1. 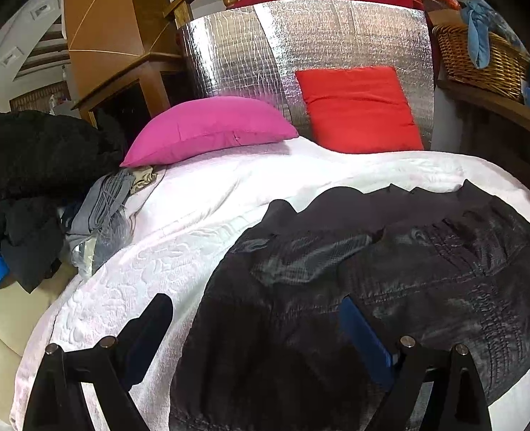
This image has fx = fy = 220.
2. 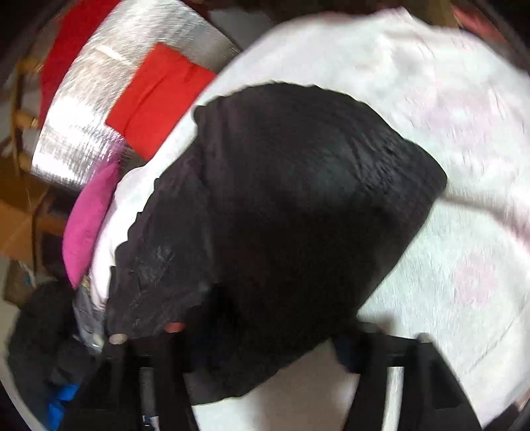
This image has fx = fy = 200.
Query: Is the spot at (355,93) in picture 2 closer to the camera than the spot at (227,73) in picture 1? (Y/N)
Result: Y
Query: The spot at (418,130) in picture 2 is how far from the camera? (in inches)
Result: 4.6 inches
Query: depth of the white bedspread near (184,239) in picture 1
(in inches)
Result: 15.9 inches
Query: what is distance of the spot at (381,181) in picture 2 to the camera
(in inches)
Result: 4.7 inches
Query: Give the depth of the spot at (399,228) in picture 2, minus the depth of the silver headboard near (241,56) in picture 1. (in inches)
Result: -24.3 inches
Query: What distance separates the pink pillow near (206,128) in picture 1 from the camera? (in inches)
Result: 18.5 inches
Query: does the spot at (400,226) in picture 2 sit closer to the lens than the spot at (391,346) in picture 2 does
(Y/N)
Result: N
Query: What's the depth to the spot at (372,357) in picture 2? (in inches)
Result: 2.2 inches
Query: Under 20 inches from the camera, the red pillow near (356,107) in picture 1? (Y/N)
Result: N
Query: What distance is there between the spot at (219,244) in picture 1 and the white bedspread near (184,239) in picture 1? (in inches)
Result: 3.4 inches
